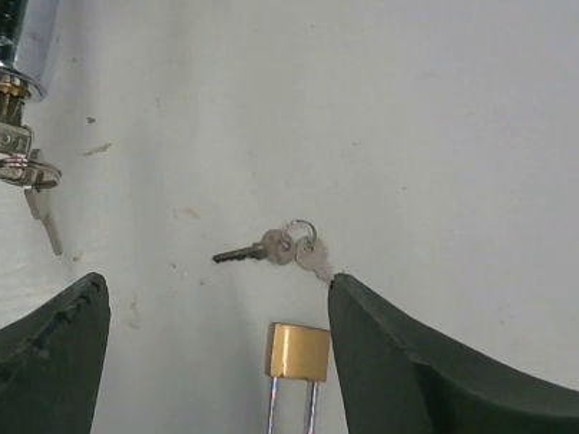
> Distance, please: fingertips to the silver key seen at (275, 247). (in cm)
14.7 cm
